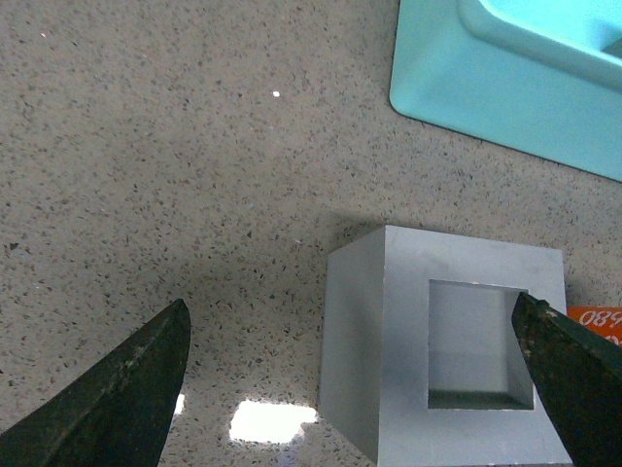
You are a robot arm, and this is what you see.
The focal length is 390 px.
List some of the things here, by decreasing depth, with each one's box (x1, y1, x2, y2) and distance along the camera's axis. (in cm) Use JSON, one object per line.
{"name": "orange object", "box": [568, 306, 622, 347], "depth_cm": 22.1}
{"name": "turquoise plastic container", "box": [390, 0, 622, 181], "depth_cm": 19.6}
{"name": "gray square block", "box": [319, 226, 570, 467], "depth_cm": 14.8}

